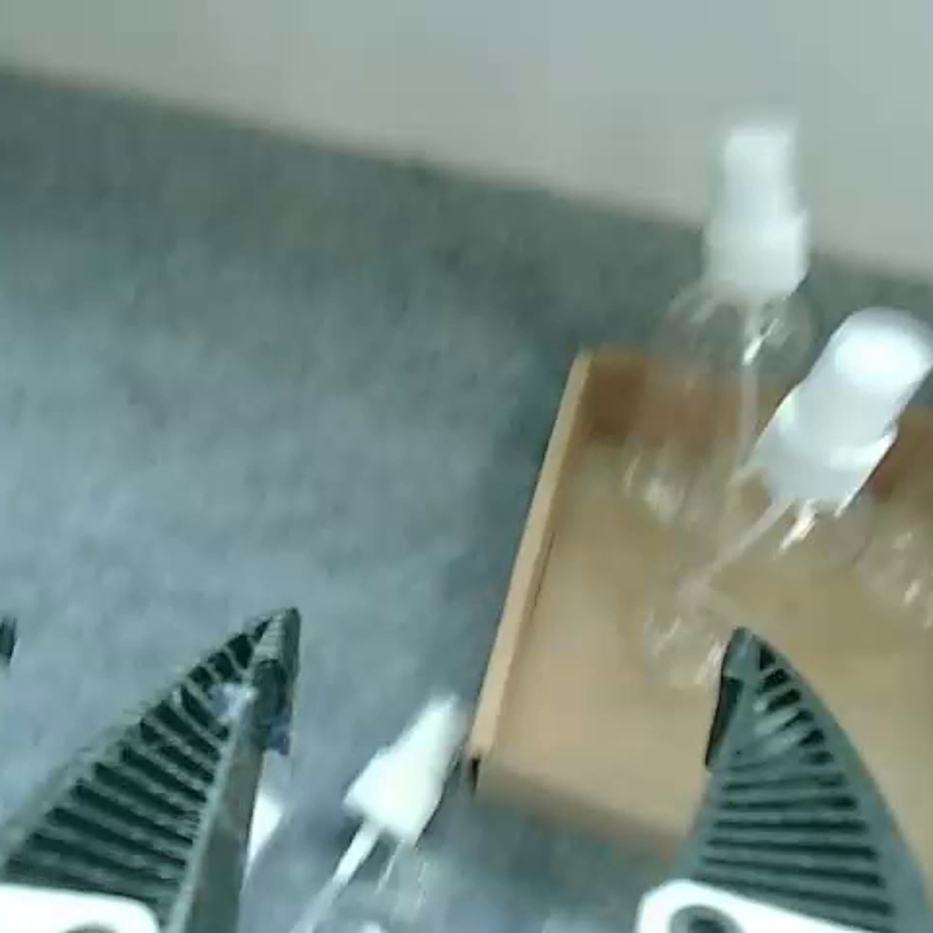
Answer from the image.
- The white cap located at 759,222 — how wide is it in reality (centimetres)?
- 2.2 centimetres
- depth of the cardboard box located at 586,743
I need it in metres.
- 0.261 metres
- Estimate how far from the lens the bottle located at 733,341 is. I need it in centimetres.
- 23.6 centimetres
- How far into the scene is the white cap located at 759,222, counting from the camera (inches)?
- 8.2 inches
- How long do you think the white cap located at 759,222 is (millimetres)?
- 40 millimetres
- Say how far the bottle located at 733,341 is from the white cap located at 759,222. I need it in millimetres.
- 37 millimetres
